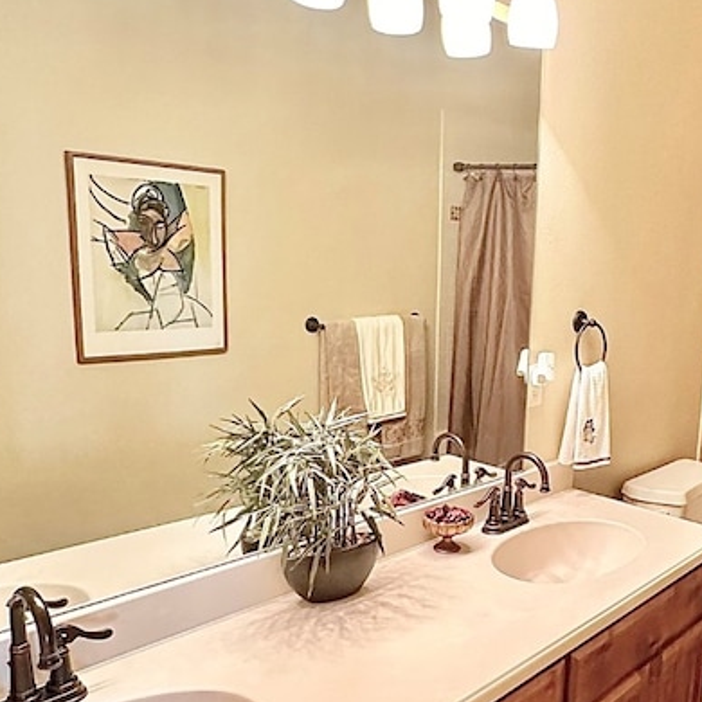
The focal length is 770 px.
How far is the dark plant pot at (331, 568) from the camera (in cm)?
145.6
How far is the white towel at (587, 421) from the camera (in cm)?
221.1
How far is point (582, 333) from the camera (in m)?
2.242
